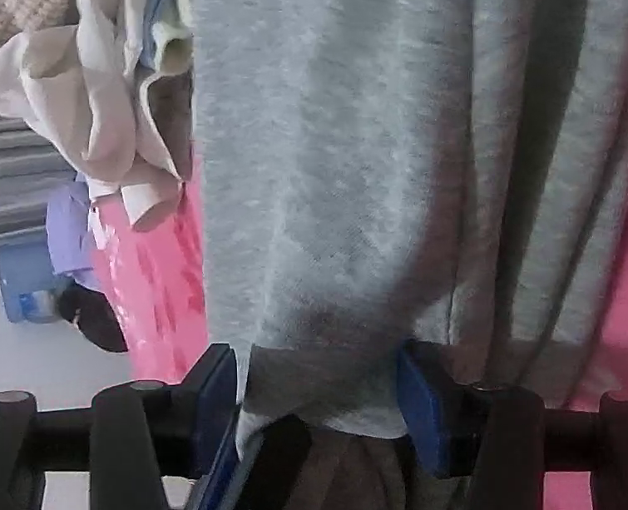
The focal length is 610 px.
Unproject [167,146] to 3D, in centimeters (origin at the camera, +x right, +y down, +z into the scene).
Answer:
(-11.3, -8.3, 46.6)

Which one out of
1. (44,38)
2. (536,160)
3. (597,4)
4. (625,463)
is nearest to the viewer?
(625,463)

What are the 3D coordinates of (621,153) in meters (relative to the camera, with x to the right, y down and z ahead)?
(0.065, -0.021, 0.119)

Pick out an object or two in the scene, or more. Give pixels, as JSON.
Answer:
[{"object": "grey garment", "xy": [422, 15]}]

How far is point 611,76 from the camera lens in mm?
106

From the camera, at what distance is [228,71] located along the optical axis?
0.815ft

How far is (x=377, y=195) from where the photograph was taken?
126 millimetres

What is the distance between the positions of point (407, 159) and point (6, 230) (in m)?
1.908

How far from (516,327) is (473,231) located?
0.101 feet

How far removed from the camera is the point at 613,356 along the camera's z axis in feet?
0.469

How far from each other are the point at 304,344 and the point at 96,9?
37.9 centimetres

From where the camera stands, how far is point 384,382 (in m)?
0.133

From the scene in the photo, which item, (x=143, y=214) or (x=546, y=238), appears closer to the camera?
(x=546, y=238)

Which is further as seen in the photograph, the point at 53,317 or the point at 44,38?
the point at 53,317

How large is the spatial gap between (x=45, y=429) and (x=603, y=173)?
11.6 centimetres

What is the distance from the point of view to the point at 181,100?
0.452 metres

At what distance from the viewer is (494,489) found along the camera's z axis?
6.7cm

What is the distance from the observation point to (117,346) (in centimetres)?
144.7
